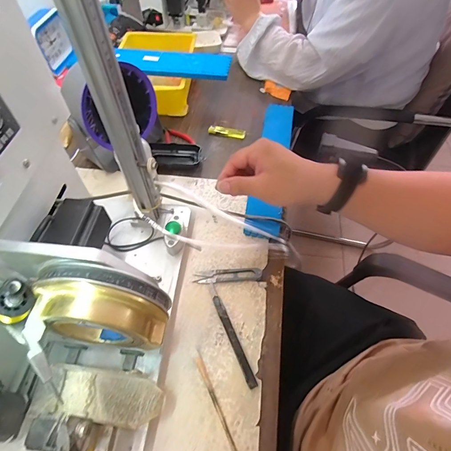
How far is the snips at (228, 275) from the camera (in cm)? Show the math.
Edge pixels: (195, 277), (262, 274)
Actual span parallel to the image plane ≈ 10.3 cm
Apparent span = √((262 - 195)² + (277 - 274)²) = 67 px
Focal length ≈ 300 px
Distance from the camera = focal length · actual span / apparent span = 300 · 10.3 / 67 = 46.1 cm
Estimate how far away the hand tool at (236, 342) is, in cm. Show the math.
Edge pixels: (210, 285), (254, 388)
Actual span parallel to the image plane ≈ 15.5 cm
Apparent span = √((254 - 210)² + (388 - 285)²) = 112 px
Distance from the camera = focal length · actual span / apparent span = 300 · 15.5 / 112 = 41.5 cm
